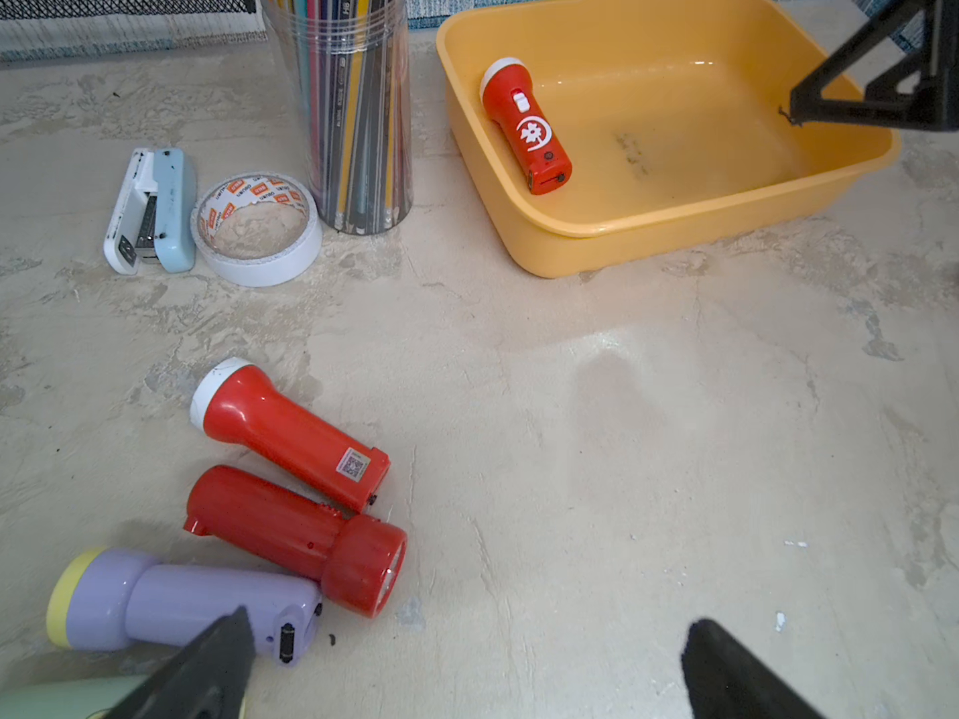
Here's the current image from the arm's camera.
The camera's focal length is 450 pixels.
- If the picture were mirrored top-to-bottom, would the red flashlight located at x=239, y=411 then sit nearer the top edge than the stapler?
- yes
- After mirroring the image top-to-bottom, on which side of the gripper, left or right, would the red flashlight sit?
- left
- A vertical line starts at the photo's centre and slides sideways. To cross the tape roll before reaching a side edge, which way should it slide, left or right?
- left
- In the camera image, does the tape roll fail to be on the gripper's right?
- yes
